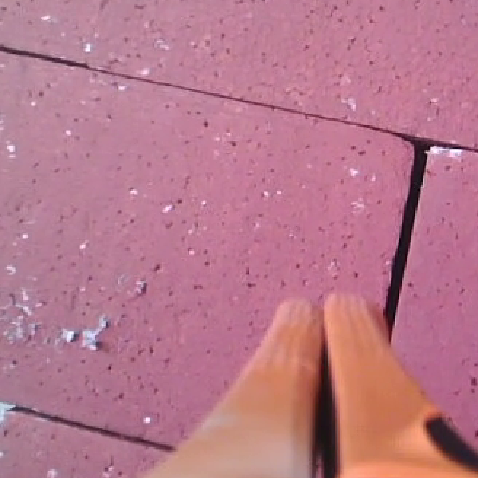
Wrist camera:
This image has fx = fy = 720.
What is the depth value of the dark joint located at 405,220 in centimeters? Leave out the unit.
24.7
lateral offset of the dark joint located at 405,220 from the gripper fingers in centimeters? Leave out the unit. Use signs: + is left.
-2.8
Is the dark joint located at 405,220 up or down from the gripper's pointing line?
down
